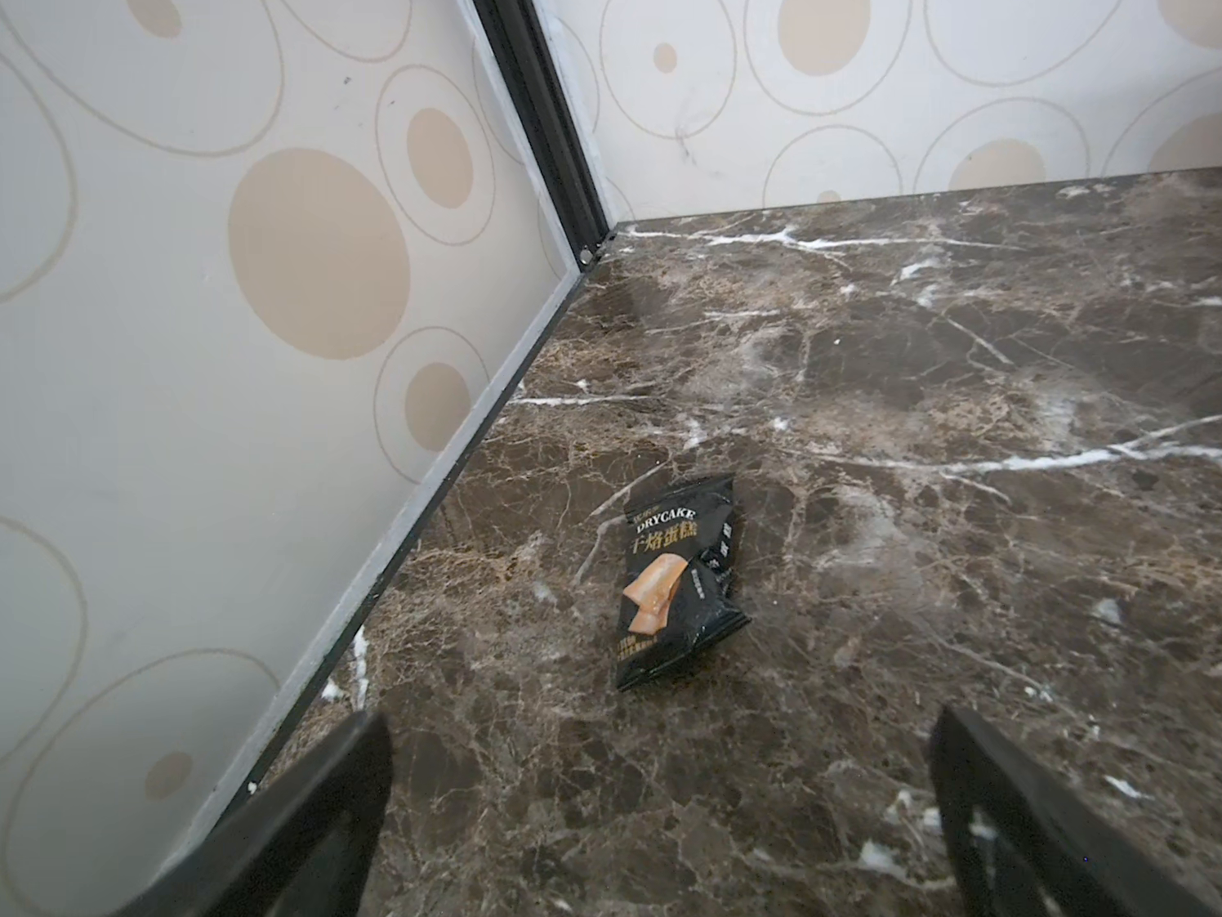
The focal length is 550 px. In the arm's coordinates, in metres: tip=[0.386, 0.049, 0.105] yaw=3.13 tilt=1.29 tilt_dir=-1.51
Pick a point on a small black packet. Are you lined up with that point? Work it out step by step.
Small black packet: pixel (680, 616)
Going straight down, the gripper lands at: (743, 865)
Gap right in the picture ~ -0.013 m
Gap up in the picture ~ 0.064 m
Picture right, in the arm's axes = (cos(yaw), sin(yaw)) = (cos(3.13), sin(3.13)) = (-1.000, 0.012)
Picture up, in the arm's axes = (-sin(yaw), cos(yaw)) = (-0.012, -1.000)
Move = gap right * picture right + gap up * picture up = -0.013 * (-1.000, 0.012) + 0.064 * (-0.012, -1.000) = (0.012, -0.064) m
Goal = tip + move = (0.386, 0.049) + (0.012, -0.064) = (0.398, -0.015) m
Length of the move = sqrt(0.012**2 + (-0.064)**2) = 0.065 m
Lined up (within 0.02 m)? 0.065 >= 0.02, so no
